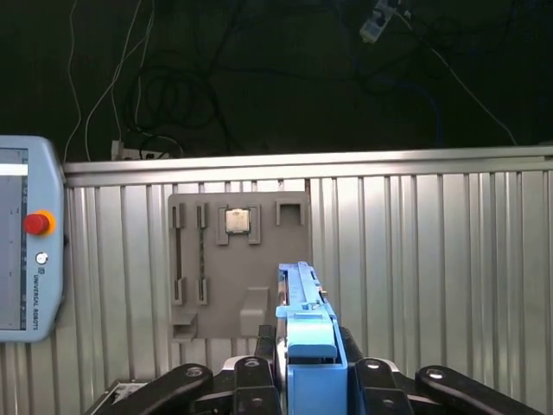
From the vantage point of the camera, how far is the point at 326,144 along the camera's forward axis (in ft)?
4.383

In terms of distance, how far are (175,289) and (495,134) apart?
54.83 inches

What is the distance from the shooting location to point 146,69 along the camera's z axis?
52.55 inches

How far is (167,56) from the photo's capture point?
1331mm

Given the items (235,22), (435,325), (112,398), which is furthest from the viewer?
(235,22)

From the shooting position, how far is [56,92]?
134.6 centimetres

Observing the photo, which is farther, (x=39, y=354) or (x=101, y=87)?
(x=101, y=87)

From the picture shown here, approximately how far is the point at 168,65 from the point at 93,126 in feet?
1.258

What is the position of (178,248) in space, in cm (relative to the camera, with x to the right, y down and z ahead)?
(-14.3, 5.3, 49.8)

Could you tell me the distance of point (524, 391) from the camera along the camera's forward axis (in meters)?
0.515

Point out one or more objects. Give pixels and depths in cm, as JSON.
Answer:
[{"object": "ribbed counter", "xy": [432, 260], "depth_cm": 51.3}, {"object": "grey fixture plate", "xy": [238, 260], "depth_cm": 50.7}]

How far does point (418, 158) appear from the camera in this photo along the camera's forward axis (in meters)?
0.508

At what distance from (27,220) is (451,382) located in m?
0.532

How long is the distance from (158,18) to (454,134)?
1254 millimetres

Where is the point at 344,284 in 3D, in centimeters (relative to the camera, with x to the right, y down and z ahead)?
(10.2, 10.9, 51.5)

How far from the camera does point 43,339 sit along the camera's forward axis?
491 millimetres

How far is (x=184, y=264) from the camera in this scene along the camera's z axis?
0.507 metres

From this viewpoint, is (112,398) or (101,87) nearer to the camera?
(112,398)
